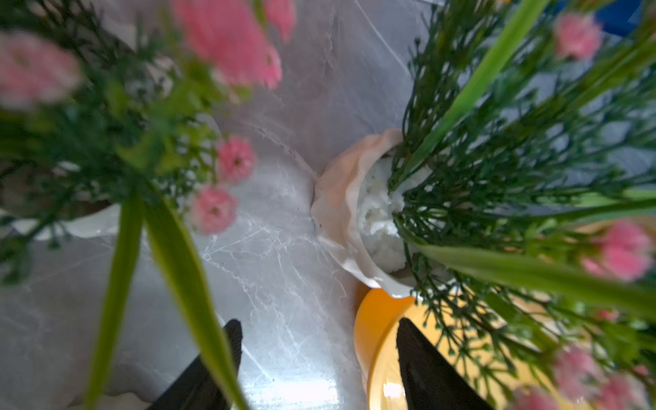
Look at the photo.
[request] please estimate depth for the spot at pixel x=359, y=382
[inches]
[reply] 7.6 inches
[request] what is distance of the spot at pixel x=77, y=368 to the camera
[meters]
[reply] 0.153 meters
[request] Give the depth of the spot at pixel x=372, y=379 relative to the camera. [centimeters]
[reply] 12.1 centimeters
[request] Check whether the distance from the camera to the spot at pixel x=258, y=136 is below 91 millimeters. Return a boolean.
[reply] false
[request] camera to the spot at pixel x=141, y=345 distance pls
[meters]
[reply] 0.161 meters
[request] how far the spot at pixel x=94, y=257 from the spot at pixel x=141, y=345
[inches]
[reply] 2.6 inches
